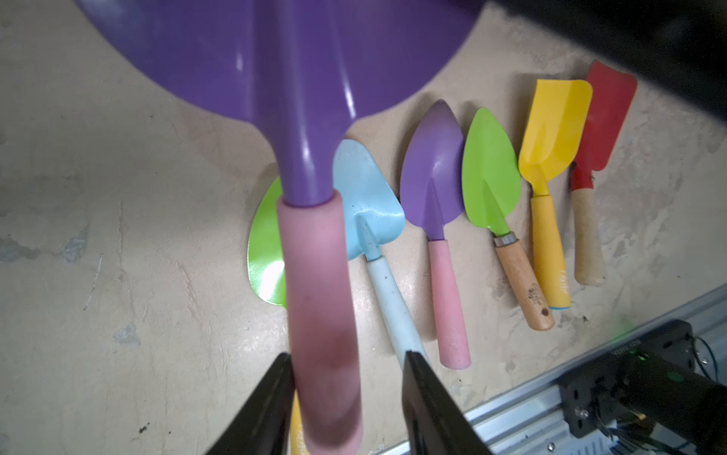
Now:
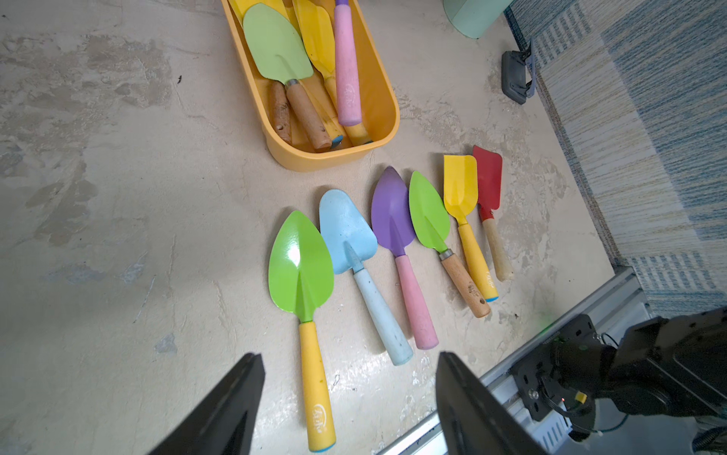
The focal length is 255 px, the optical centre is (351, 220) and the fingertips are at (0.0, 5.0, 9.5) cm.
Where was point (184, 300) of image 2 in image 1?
[143, 285]
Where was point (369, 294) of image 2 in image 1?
[384, 294]
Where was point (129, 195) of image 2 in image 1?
[49, 143]
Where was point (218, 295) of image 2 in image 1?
[185, 281]
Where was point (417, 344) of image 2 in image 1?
[442, 360]
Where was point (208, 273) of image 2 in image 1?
[170, 254]
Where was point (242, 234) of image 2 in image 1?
[213, 202]
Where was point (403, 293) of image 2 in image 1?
[433, 290]
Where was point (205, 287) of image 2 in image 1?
[168, 271]
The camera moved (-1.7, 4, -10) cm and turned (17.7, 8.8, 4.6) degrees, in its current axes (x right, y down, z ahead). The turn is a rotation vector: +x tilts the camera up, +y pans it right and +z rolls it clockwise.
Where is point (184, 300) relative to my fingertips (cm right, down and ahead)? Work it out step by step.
Match in image 1: (143, 285)
Lens distortion: small
Corrected for the turn = (143, 285) rotated by (-17.7, -8.8, -4.6) degrees = (32, 427)
Shift in x = 32 − 184 = -152 px
Pixels from centre = 32 − 351 = -319 px
Depth = (focal length × move right − pixels from centre × move ahead) ÷ shift = (255 × (-1.7) − (-319) × (-10)) ÷ (-152) = (-433.5 − 3190) ÷ (-152) = -3623.5 ÷ (-152) = 23.8 cm
Right of the camera ≈ -15.5 cm
Down from the camera ≈ 6.9 cm
From the fingertips = (right, down, depth) − fingertips = (-15.5, 6.9, 23.8) − (0.0, 5.0, 9.5) = (-15.5, 1.9, 14.3) cm
If I closed now, would that point be between the fingertips? no
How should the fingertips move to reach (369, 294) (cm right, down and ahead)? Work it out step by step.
Match in image 1: (384, 294)
Lens distortion: small
Corrected for the turn = (384, 294) rotated by (-17.7, -8.8, -4.6) degrees = (357, 388)
Shift in y = 388 − 294 = 94 px
Pixels from centre = 388 − 220 = 168 px
Depth = (focal length × move down − pixels from centre × move ahead) ÷ shift = (255 × 4 − 168 × (-10)) ÷ 94 = (1020 − (-1680)) ÷ 94 = 2700 ÷ 94 = 28.7 cm
Right of the camera ≈ 2.0 cm
Down from the camera ≈ 7.8 cm
From the fingertips = (right, down, depth) − fingertips = (2.0, 7.8, 28.7) − (0.0, 5.0, 9.5) = (2.0, 2.8, 19.2) cm
If I closed now, would that point be between the fingertips? no
